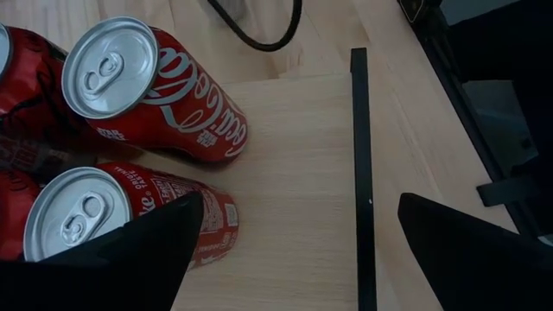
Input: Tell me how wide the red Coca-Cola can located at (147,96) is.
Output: 5.5 cm
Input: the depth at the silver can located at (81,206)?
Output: Roughly 11.7 cm.
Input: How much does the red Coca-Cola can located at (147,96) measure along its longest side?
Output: Maybe 11.1 cm.
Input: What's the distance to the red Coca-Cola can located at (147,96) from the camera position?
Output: I'd say 12.6 cm.
